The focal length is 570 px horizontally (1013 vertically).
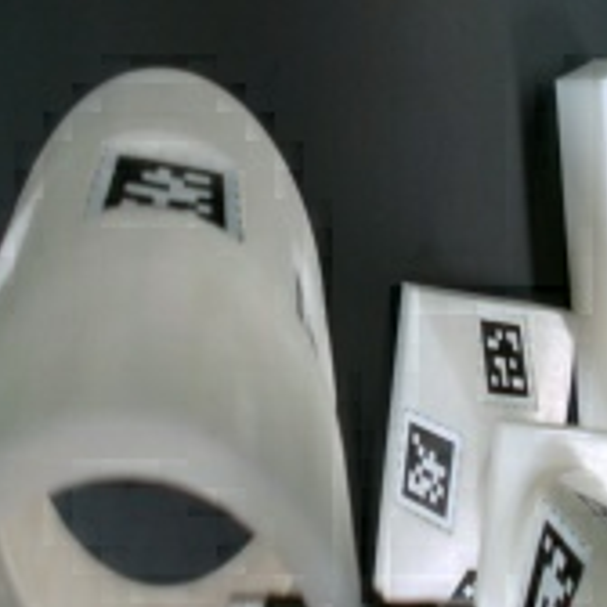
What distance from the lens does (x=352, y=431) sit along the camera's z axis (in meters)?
0.261

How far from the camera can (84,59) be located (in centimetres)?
21.7

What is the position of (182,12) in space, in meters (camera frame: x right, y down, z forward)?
(-0.047, -0.063, 0.223)

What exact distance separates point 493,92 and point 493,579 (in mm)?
120

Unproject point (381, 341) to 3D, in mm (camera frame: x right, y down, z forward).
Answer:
(35, 10, 259)

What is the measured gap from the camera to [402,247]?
0.256 meters

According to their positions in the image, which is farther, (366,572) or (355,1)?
(366,572)

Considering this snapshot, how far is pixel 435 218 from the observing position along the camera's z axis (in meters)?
0.258

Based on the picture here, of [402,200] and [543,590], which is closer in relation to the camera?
[543,590]

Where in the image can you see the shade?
(135, 373)

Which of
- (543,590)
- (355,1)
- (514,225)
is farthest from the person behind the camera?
(514,225)

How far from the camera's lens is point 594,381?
270mm

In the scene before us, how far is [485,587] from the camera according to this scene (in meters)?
0.238

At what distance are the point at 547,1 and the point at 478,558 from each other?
14.5 cm

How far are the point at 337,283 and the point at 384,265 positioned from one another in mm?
22

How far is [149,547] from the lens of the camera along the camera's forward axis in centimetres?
24.6

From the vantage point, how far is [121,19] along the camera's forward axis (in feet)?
0.716

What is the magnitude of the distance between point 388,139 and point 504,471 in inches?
3.61
